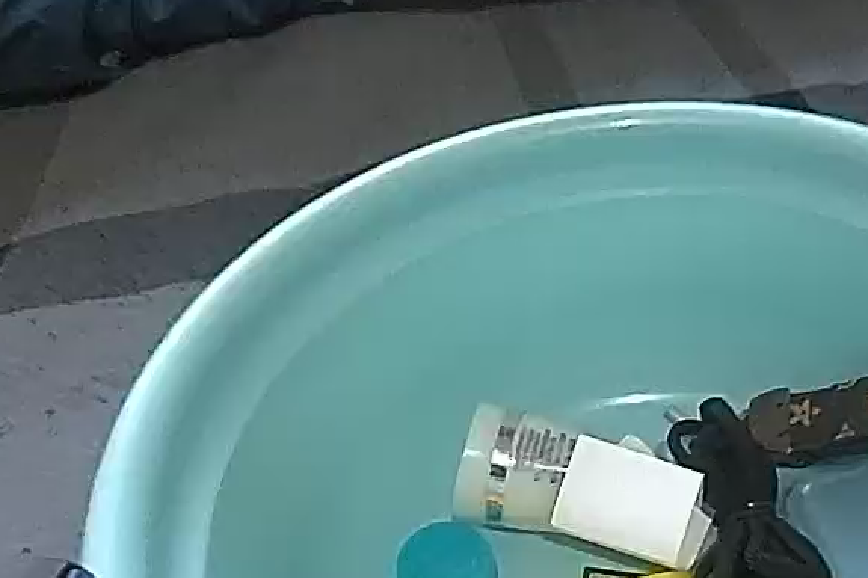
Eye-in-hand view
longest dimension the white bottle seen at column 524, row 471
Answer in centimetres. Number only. 7.5
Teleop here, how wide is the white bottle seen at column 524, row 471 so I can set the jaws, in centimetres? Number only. 2.9
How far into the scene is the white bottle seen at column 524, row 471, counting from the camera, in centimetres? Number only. 27.0
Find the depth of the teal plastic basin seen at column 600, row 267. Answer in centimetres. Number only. 30.0
